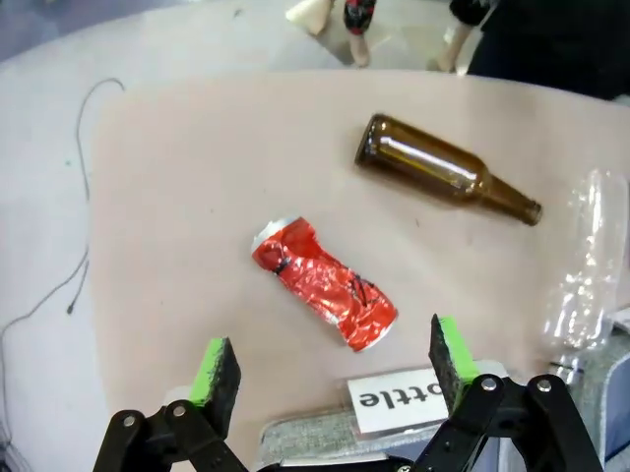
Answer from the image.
(1) I want to know how far the point at <597, 206> is from the camera. (Unit: inches)
Solution: 14.1
(2) Say which is nearer to the lens: the point at <323, 210> or the point at <405, 403>.
Solution: point at <405, 403>
(3) What's the z-distance of the point at <534, 259> from the camera? (Unit: inches)
Solution: 13.4
